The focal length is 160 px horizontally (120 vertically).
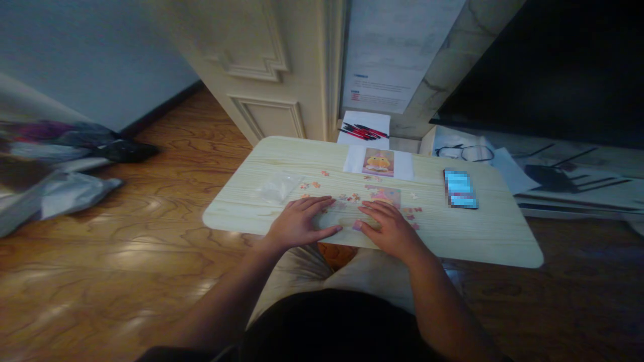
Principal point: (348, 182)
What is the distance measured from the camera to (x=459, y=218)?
0.412 meters

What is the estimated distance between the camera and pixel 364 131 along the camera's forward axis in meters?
0.671

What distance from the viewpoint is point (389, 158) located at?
0.513 metres

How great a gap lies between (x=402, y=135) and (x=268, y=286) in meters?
1.010

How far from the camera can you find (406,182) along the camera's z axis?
0.461m

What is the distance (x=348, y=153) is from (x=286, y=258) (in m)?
0.453

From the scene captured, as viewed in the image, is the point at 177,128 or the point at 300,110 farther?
the point at 177,128

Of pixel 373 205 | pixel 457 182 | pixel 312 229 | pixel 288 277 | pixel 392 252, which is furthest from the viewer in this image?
pixel 457 182

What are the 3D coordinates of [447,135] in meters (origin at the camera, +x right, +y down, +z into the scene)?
(0.508, -0.320, 0.822)

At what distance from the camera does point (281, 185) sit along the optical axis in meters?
0.411

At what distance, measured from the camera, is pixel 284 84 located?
649 mm

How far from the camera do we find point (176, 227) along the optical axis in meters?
0.947

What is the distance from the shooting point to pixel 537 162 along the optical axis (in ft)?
2.520

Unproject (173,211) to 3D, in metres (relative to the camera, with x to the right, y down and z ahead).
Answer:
(-1.090, 0.239, 0.992)

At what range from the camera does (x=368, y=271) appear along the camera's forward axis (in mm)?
443

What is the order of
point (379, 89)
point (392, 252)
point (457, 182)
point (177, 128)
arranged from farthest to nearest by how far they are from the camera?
1. point (177, 128)
2. point (379, 89)
3. point (457, 182)
4. point (392, 252)

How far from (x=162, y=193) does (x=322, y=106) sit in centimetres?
127.0

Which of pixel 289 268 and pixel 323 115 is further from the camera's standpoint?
pixel 323 115

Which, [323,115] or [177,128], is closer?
[323,115]

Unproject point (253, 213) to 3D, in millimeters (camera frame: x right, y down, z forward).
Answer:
(-218, 95, 365)

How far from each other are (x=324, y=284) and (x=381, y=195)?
0.341 m

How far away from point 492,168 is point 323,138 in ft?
2.588

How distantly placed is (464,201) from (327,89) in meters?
0.724
